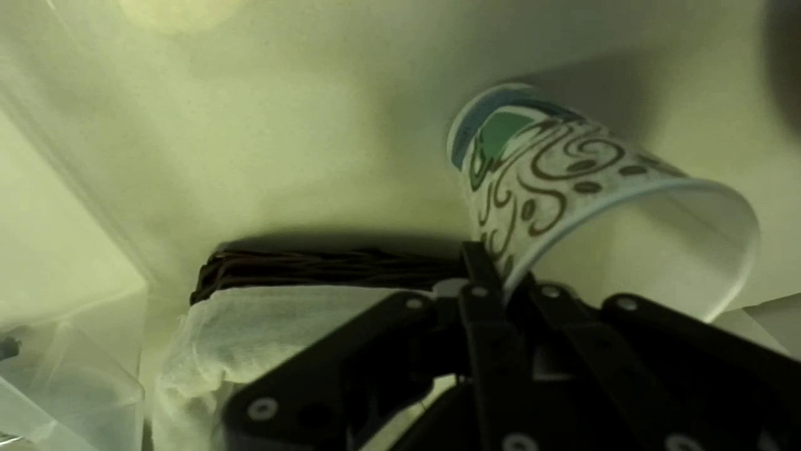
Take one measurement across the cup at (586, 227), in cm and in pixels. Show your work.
Actual size ≈ 12.6 cm
Endpoints: (449, 157), (730, 301)
Size in the image = √((730 - 449)² + (301 - 157)²) = 316 px
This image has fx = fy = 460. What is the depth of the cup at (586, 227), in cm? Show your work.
Depth = focal length · actual size / size in the image = 460 · 12.6 / 316 = 18.3 cm
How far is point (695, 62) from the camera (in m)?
0.234
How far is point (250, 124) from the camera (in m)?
0.213
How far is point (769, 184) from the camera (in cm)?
29.5
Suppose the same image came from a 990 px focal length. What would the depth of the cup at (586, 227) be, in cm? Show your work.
Depth = focal length · actual size / size in the image = 990 · 12.6 / 316 = 39.5 cm
